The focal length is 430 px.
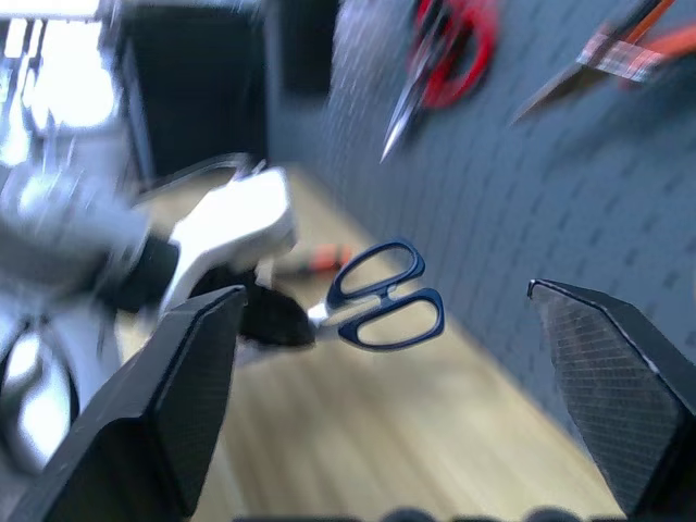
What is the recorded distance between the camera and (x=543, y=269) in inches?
11.86

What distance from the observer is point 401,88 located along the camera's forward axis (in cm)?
38.4

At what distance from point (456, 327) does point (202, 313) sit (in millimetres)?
350

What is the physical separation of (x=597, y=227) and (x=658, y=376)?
226 mm

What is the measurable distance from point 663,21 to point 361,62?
0.284 metres

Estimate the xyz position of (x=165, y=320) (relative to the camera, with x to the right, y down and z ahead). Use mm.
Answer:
(-34, 11, 82)

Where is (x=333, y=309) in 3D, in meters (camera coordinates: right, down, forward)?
(-0.007, 0.035, 0.314)

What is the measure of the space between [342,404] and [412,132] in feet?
0.800

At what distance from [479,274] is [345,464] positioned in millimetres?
184

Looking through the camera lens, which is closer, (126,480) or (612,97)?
(126,480)

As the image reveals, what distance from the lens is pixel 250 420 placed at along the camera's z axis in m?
0.321

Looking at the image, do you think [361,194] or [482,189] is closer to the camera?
[482,189]

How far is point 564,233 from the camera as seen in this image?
10.99 inches

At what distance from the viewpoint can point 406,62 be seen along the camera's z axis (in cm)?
37.2

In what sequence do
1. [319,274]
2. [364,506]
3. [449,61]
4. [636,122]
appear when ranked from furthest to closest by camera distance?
1. [319,274]
2. [449,61]
3. [364,506]
4. [636,122]

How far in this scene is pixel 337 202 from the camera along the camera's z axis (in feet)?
1.815

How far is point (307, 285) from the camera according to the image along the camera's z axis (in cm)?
44.8

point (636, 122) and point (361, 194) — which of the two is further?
point (361, 194)

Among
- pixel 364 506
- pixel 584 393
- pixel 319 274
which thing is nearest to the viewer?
pixel 584 393

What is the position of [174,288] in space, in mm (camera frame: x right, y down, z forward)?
(-92, 15, 233)

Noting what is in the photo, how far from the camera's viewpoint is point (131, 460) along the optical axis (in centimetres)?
6.5

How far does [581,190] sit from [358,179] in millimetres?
271

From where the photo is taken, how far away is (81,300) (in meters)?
0.230
